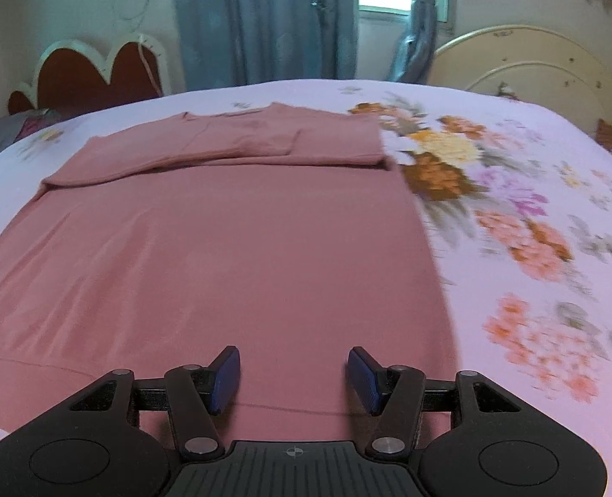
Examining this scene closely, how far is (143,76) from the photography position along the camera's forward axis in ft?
4.363

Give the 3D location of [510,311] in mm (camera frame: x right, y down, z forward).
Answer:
(153, 44, 198)

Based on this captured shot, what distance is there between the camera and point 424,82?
127.8 centimetres

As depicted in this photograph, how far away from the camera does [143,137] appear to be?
45.7cm

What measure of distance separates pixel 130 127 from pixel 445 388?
0.630 meters

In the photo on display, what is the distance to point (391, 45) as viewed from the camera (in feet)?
4.145

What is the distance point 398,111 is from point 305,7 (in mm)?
1022

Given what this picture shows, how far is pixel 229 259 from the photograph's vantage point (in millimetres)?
241

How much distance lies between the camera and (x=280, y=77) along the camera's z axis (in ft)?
4.424

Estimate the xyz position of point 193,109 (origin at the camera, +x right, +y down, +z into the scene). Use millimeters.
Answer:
(-222, -284, 568)

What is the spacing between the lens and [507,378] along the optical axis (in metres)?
0.158

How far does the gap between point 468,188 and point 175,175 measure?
1.111 ft

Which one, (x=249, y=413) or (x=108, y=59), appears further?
(x=108, y=59)

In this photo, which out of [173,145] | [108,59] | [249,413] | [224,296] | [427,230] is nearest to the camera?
[249,413]

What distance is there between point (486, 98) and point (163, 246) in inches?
31.82

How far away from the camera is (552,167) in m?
0.392

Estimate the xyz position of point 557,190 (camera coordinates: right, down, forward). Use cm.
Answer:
(35.3, -8.8, 33.8)

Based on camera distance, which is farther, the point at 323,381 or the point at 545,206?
the point at 545,206

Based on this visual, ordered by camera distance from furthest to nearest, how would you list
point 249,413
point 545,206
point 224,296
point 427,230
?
1. point 545,206
2. point 427,230
3. point 224,296
4. point 249,413

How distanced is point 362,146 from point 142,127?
403 mm

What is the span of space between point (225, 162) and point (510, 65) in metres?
1.614

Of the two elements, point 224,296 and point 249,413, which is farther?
point 224,296

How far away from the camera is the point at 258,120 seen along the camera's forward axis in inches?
17.64
